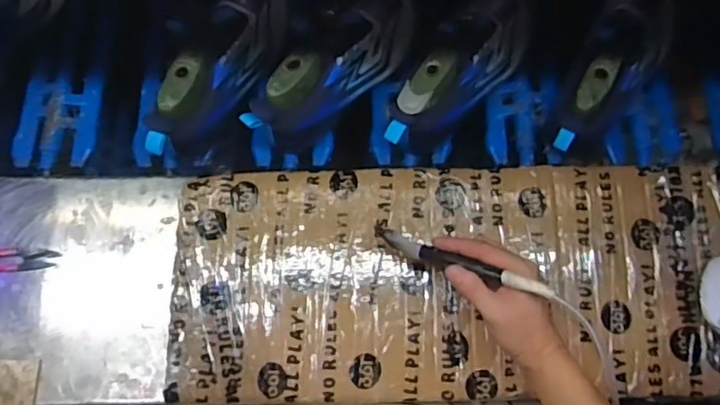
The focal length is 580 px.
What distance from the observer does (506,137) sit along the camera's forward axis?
69.1 cm

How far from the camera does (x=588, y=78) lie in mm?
602

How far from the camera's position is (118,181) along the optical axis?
2.102 feet

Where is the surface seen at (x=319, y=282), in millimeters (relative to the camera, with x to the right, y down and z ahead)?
(-42, 81, 604)

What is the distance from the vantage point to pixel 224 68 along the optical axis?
628 mm

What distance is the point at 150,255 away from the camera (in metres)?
0.619

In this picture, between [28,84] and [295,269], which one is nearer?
[295,269]

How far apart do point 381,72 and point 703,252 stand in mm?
404

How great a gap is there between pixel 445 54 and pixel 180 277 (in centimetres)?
35.7

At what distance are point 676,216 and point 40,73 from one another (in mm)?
749

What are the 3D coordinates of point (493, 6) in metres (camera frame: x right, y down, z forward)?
(0.161, -0.237, 0.691)

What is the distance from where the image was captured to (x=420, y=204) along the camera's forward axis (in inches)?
24.47

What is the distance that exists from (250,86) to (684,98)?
1.875ft

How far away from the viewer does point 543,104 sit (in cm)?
69.2

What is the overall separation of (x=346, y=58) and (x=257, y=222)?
0.658ft

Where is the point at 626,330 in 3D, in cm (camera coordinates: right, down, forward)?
(27.4, 13.1, 59.4)

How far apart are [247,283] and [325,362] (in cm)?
11.2

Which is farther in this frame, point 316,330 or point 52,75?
point 52,75

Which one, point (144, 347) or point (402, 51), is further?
point (402, 51)

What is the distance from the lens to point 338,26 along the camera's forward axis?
618 millimetres

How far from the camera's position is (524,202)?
2.052ft
